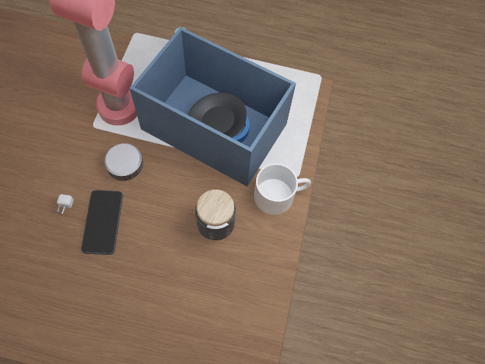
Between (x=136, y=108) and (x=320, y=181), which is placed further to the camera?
(x=320, y=181)

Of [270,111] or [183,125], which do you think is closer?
[183,125]

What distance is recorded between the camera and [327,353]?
1591 millimetres

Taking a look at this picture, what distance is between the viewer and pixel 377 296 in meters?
1.68

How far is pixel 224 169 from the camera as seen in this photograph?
1147 mm

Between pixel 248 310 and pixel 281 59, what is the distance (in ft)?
4.32

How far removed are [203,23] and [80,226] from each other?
52.03 inches

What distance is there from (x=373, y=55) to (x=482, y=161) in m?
0.62

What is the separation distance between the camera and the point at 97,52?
99.8 cm

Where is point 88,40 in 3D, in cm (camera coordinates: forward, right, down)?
(96.4, -30.0, -27.5)

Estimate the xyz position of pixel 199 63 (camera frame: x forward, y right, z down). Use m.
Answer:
(1.204, -0.104, -0.288)

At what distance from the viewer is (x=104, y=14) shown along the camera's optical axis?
0.92 m

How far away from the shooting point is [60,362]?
981 mm

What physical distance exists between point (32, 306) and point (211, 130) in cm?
52.1

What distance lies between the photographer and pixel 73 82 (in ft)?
4.15

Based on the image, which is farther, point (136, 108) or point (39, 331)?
point (136, 108)

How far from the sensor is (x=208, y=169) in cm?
117.5
